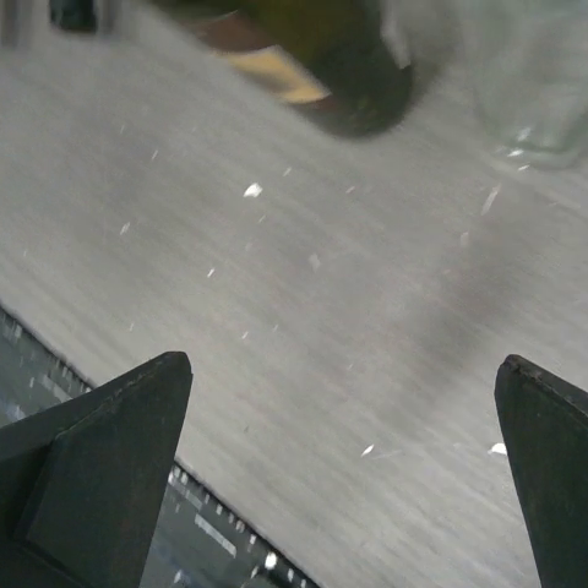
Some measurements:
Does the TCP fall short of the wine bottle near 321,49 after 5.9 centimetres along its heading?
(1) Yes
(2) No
1
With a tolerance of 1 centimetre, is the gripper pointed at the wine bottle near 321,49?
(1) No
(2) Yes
1
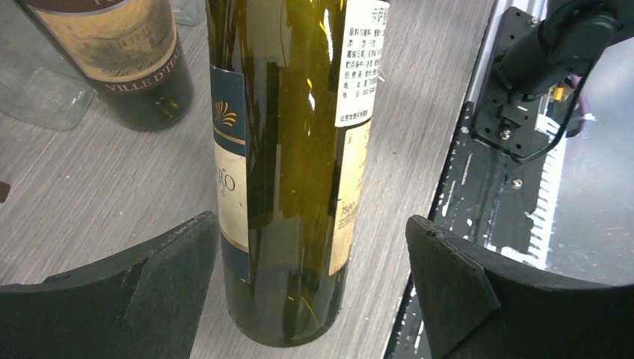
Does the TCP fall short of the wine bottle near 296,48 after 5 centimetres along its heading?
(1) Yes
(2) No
2
